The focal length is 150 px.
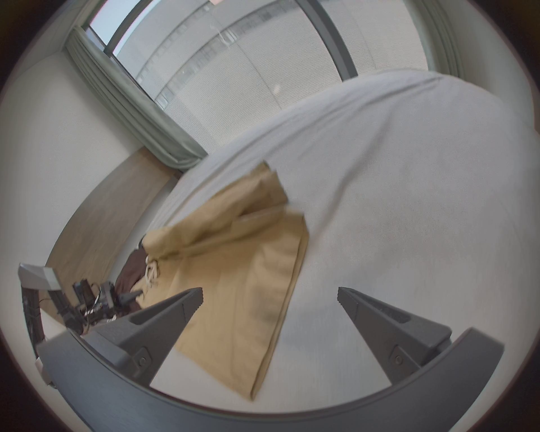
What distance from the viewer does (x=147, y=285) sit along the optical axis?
0.312 meters

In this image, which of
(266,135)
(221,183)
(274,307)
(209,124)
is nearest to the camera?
(274,307)

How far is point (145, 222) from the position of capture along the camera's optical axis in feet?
2.897

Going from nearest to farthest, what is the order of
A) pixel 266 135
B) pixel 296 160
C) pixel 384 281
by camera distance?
pixel 384 281, pixel 296 160, pixel 266 135

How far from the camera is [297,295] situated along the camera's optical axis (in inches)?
5.31

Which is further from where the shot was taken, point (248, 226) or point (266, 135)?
point (266, 135)

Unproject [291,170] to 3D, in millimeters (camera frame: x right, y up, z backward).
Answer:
(43, 91, -279)

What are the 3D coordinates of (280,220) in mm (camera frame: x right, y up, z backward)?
(14, -5, -186)

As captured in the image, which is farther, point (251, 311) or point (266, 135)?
point (266, 135)

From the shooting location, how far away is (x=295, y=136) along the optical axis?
382mm

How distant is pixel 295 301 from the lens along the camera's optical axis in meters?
0.132

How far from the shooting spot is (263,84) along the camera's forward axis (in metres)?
0.843

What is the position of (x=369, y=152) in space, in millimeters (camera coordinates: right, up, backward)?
(158, 100, -192)

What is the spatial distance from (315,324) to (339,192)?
0.155 meters

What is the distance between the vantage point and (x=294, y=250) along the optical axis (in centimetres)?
16.0

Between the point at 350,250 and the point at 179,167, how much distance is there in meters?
1.391

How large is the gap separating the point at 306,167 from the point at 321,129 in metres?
0.162

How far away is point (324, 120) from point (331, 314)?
0.450m

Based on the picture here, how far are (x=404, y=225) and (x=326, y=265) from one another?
0.089 meters

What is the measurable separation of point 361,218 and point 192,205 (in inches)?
20.39

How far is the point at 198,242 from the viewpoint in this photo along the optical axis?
235 millimetres

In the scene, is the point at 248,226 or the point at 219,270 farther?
the point at 219,270

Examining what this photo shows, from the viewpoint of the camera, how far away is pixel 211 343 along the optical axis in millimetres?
143
